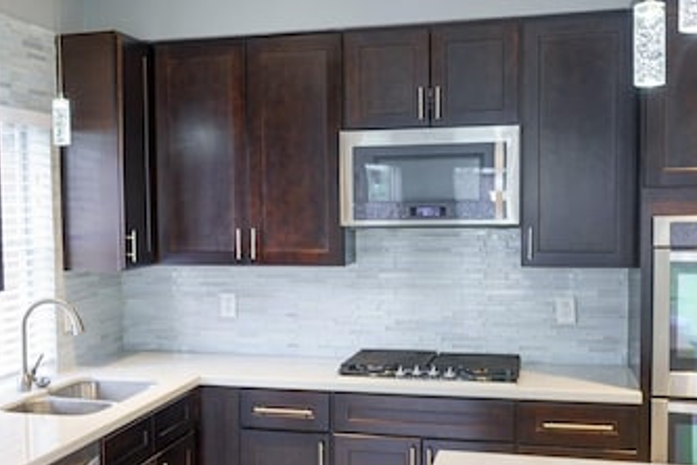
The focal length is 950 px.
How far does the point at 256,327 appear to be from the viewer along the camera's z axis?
4.41 meters

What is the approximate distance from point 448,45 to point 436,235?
83 cm

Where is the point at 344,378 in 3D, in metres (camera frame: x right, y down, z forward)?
(-0.02, 0.58, 3.75)

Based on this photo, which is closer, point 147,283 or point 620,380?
point 620,380

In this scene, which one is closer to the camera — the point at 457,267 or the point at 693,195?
the point at 693,195

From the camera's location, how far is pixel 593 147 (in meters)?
3.76

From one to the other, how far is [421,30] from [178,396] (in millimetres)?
1760

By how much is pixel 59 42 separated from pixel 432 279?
6.20ft

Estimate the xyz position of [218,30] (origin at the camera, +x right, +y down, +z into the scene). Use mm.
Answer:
(-559, -864, 4059)

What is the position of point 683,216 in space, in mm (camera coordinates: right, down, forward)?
(1171, -51, 3478)

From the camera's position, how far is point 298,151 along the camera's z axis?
400cm

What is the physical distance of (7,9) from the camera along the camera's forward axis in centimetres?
355

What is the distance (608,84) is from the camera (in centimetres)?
375

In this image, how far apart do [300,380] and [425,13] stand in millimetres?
1559

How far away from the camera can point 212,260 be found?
161 inches

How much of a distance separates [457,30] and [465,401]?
1465 millimetres

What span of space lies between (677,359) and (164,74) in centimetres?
236

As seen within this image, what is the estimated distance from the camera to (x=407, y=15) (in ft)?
12.9

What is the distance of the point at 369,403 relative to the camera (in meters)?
3.71

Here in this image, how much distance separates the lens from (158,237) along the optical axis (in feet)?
13.5
